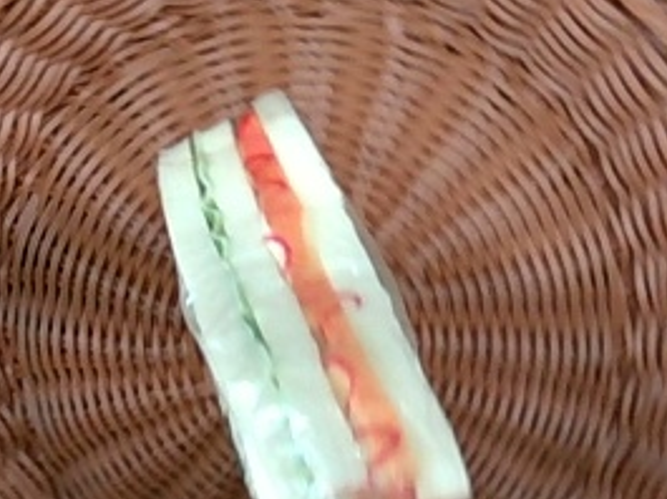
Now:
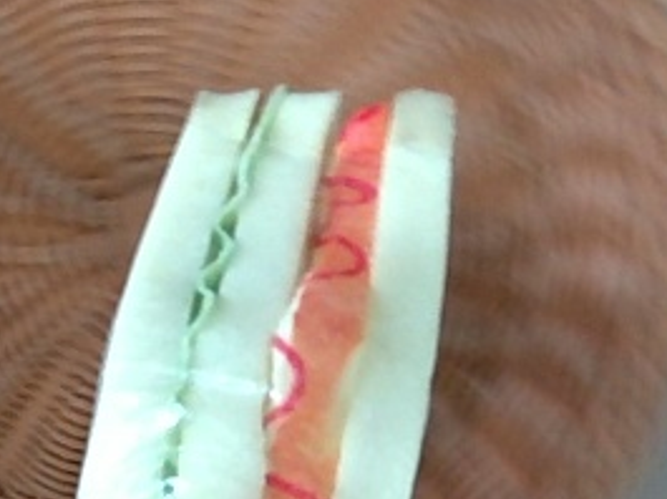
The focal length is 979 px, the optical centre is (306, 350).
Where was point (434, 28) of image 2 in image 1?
[487, 98]
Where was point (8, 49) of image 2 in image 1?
[133, 221]
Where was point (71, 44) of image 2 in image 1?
hidden
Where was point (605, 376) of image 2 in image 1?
out of view
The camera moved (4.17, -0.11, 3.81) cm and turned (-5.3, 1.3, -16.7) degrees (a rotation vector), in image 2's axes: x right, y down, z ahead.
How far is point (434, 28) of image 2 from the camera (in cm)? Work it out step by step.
Same point in image 1: (487, 98)
Lens distortion: small
With the camera's turn undone = (487, 98) rotated by (5.3, -1.3, 16.7) degrees = (548, 63)
Parallax in x = 548 - 434 = 114 px
Pixels from centre = 548 - 306 = 242 px
Depth = (focal length × move right - pixels from centre × move ahead) / parallax = (979 × 4.17 - 242 × 3.81) / 114 = (4082.43 - 922.02) / 114 = 3160.41 / 114 = 27.7 cm
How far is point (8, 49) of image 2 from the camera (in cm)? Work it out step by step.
Same point in image 1: (133, 221)
Lens distortion: small
With the camera's turn undone = (133, 221) rotated by (5.3, -1.3, 16.7) degrees = (166, 79)
Parallax in x = 166 - 8 = 158 px
Pixels from centre = 166 - 306 = -140 px
Depth = (focal length × move right - pixels from centre × move ahead) / parallax = (979 × 4.17 - (-140) × 3.81) / 158 = (4082.43 - (-533.4)) / 158 = 4615.83 / 158 = 29.2 cm
